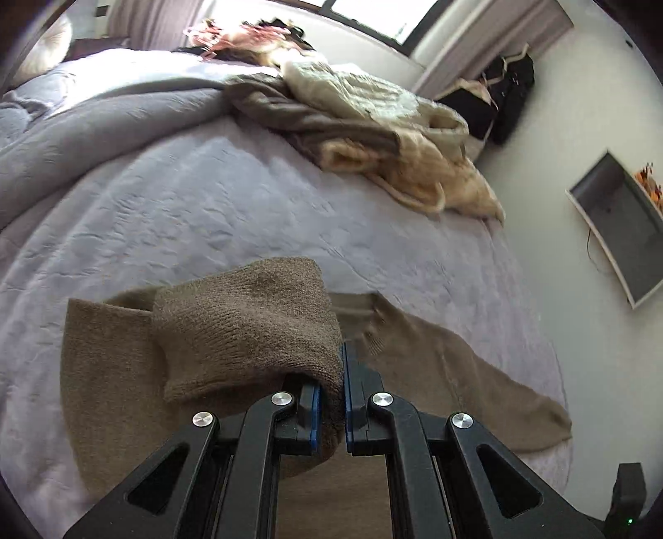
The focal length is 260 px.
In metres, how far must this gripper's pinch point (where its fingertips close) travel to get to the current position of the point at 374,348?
0.13

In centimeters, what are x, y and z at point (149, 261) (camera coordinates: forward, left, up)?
(18.8, 16.9, 1.9)

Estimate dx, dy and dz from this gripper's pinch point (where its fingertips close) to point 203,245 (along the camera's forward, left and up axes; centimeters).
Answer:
(9.3, 12.7, 7.0)

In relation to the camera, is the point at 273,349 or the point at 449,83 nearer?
the point at 273,349

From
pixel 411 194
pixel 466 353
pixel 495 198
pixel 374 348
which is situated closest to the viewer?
pixel 374 348

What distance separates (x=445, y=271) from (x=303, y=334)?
0.34 metres

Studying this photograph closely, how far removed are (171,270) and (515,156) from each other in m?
1.86

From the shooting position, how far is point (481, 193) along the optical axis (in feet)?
1.87

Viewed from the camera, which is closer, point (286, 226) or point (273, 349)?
point (273, 349)

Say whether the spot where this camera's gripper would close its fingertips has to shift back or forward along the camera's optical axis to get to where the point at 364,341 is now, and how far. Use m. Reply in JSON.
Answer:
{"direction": "forward", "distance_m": 0.120}

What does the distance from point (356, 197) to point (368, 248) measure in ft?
0.31

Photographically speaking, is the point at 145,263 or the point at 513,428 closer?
the point at 145,263

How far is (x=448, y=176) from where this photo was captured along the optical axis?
0.50 metres

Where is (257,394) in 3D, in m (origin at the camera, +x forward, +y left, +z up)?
(0.106, 0.035, -0.052)

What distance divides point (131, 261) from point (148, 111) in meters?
0.25

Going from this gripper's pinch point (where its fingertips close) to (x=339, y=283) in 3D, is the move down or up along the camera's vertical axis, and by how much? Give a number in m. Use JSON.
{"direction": "up", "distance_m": 0.033}

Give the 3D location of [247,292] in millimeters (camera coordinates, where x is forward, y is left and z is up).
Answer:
(129, 46, -6)

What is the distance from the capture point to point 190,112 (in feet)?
0.98

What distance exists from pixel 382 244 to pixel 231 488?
322 mm

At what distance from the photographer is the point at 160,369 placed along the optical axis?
144 mm

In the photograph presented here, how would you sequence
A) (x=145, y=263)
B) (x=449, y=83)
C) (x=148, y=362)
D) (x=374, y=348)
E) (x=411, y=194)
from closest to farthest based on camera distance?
(x=148, y=362), (x=145, y=263), (x=374, y=348), (x=411, y=194), (x=449, y=83)

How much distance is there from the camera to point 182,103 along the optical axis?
0.28m

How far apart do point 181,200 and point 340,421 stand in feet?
0.87

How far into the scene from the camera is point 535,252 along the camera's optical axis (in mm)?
996

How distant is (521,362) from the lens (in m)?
0.36

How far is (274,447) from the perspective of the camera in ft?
0.19

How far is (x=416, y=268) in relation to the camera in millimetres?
346
